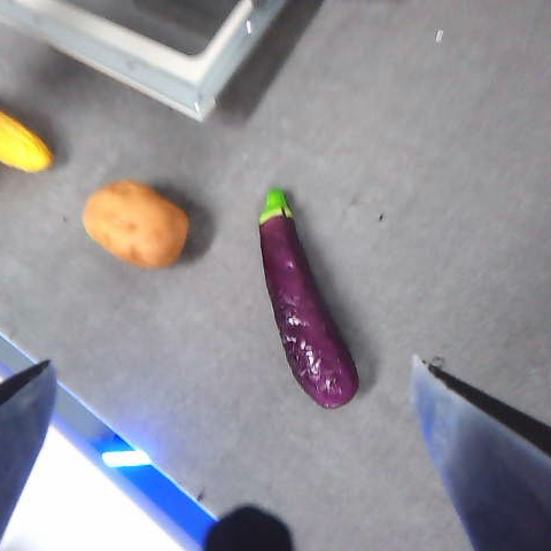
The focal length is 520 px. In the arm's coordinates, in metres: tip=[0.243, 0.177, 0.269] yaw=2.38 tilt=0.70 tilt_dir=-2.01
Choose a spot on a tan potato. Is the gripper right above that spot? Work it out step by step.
Tan potato: at (131, 218)
Where the gripper would land: (323, 406)
Gap right in the image ≈ -0.136 m
Gap up in the image ≈ 0.136 m
Image right, in the arm's axes = (cos(yaw), sin(yaw)) = (cos(2.38), sin(2.38)) = (-0.724, 0.690)
Image up, in the arm's axes = (-sin(yaw), cos(yaw)) = (-0.690, -0.724)
Move = gap right * image right + gap up * image up = -0.136 * (-0.724, 0.690) + 0.136 * (-0.690, -0.724) = (0.005, -0.192) m
New position = tip + move = (0.243, 0.177) + (0.005, -0.192) = (0.248, -0.015) m
Length of the move = sqrt(0.005^2 + (-0.192)^2) = 0.192 m
Lined up (within 0.02 m)? 0.192 >= 0.02, so no
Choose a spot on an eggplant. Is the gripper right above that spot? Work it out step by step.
Eggplant: at (317, 352)
Where the gripper would land: (323, 406)
Gap right in the image ≈ -0.003 m
Gap up in the image ≈ 0.035 m
Image right, in the arm's axes = (cos(yaw), sin(yaw)) = (cos(2.38), sin(2.38)) = (-0.724, 0.690)
Image up, in the arm's axes = (-sin(yaw), cos(yaw)) = (-0.690, -0.724)
Move = gap right * image right + gap up * image up = -0.003 * (-0.724, 0.690) + 0.035 * (-0.690, -0.724) = (-0.022, -0.027) m
New position = tip + move = (0.243, 0.177) + (-0.022, -0.027) = (0.221, 0.150) m
Length of the move = sqrt((-0.022)^2 + (-0.027)^2) = 0.035 m
Lined up (within 0.02 m)? 0.035 >= 0.02, so no
